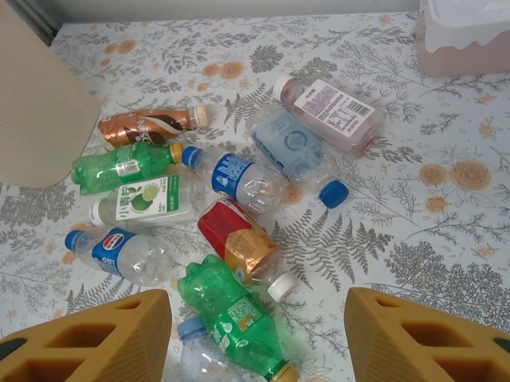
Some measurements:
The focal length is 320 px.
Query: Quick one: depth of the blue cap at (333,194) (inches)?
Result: 14.2 in.
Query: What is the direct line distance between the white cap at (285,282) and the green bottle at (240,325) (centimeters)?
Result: Estimated: 6.5 cm.
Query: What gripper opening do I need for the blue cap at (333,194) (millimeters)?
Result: roughly 32 mm
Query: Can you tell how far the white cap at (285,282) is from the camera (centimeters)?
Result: Maybe 33.5 cm.
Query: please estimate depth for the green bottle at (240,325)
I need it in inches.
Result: Looks like 12.1 in.
